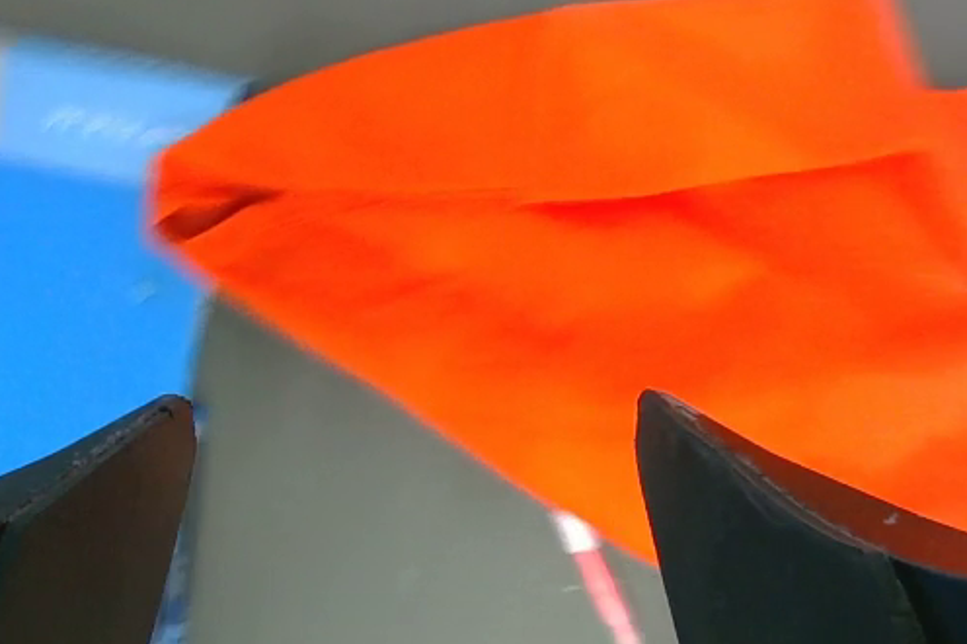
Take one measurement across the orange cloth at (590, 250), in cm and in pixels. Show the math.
Actual size ≈ 18.8 cm
Edges: (580, 6), (602, 532)
Size in the image = √((602 − 580)² + (532 − 6)²) = 526 px
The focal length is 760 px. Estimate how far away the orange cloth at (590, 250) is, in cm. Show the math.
Depth = focal length × actual size / size in the image = 760 × 18.8 / 526 = 27.2 cm
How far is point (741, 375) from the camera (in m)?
0.256
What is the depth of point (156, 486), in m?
0.128
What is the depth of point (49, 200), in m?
0.275
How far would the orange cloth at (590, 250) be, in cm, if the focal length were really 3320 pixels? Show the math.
Depth = focal length × actual size / size in the image = 3320 × 18.8 / 526 = 118.7 cm
